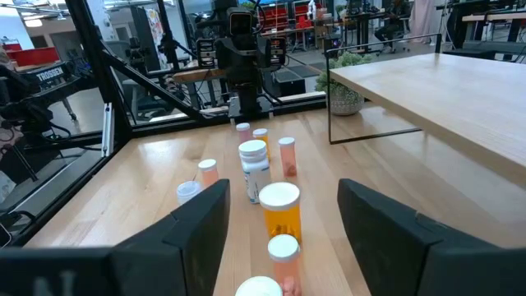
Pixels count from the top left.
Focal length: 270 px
With y measured upward from the image's bottom edge, which of the white cap @ (x=278, y=193) or the pink bottle @ (x=285, y=142) comes first when sorting by y ascending?
a: the pink bottle b: the white cap
Answer:
b
Would the pink bottle @ (x=285, y=142) need a longer hook than the small orange bottle @ (x=283, y=246) to pull it in to the camera?
a: no b: yes
Answer:
b
With a gradient filter shading the upper part of the frame, which of the white cap @ (x=278, y=193) or the white bottle @ (x=252, y=148) receives heavier shading?
a: the white cap b: the white bottle
Answer:
b
